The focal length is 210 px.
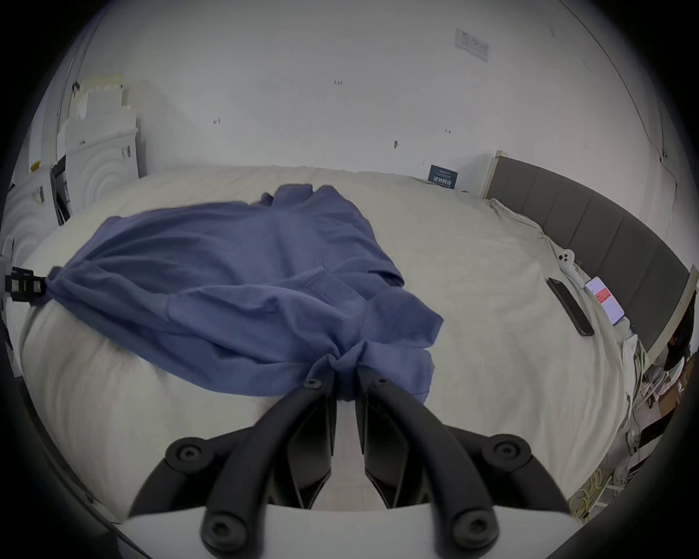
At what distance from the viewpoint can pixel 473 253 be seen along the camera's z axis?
34.1 cm

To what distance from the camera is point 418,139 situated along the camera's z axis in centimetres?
88.0

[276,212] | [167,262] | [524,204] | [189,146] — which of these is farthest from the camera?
[189,146]

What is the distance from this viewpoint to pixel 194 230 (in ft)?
0.82

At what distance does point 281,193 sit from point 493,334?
0.42m

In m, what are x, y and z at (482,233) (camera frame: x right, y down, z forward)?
(0.326, -0.116, 0.435)

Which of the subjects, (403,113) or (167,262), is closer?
(167,262)

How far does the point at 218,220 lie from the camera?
282mm

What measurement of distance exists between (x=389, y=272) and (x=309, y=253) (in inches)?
3.74

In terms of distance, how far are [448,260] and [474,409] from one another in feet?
0.76

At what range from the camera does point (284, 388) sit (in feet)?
0.44

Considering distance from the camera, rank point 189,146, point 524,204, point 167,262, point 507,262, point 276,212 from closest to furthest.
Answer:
point 167,262 < point 276,212 < point 507,262 < point 524,204 < point 189,146

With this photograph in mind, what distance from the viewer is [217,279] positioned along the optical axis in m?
0.19

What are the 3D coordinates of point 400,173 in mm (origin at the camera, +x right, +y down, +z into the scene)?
(273, -572, 999)

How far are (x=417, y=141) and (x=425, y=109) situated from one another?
19.2cm

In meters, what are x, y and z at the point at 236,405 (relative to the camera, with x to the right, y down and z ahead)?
(-0.087, 0.097, 0.125)

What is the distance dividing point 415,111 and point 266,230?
1.04 m

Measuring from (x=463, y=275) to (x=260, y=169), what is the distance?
2.805ft

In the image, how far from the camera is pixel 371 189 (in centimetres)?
58.4

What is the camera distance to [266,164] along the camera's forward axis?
36.45 inches

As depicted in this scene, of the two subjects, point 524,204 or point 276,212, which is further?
point 524,204

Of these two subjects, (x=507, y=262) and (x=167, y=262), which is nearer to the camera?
(x=167, y=262)

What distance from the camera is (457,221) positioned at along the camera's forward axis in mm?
469
